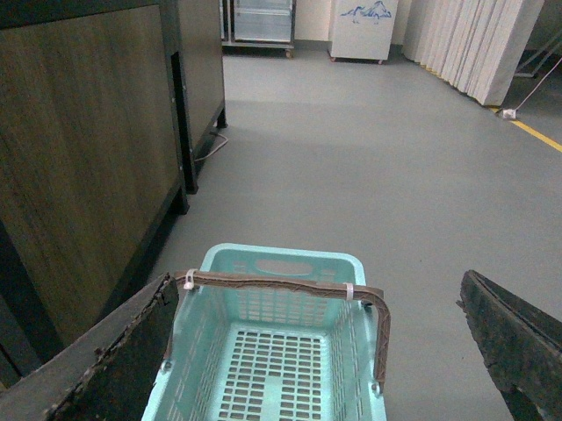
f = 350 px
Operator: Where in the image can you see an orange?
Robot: can't see any orange
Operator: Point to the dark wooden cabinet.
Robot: column 80, row 167
